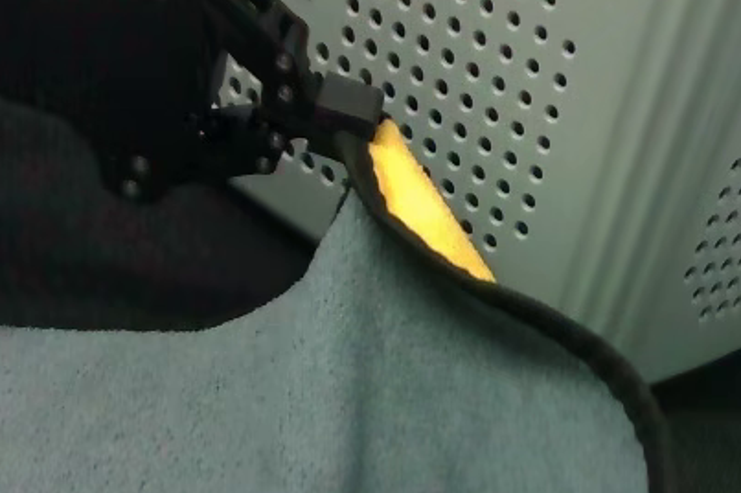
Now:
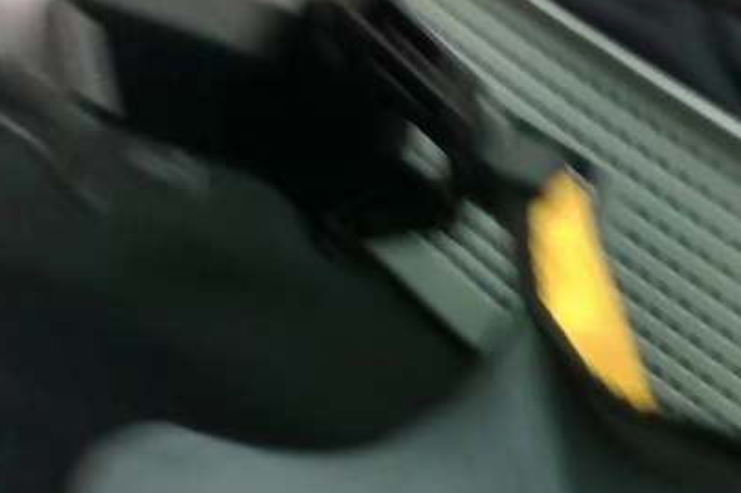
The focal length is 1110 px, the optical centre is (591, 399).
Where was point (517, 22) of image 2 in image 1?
out of view
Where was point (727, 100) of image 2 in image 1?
out of view
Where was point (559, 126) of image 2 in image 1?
out of view
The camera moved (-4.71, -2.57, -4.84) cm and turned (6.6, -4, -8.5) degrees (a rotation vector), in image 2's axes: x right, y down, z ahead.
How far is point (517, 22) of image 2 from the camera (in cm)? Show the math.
In image 1: out of view, so can't triangulate
Depth by eye: about 44.0 cm
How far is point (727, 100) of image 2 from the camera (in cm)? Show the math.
In image 1: out of view, so can't triangulate
Depth by eye: about 38.8 cm
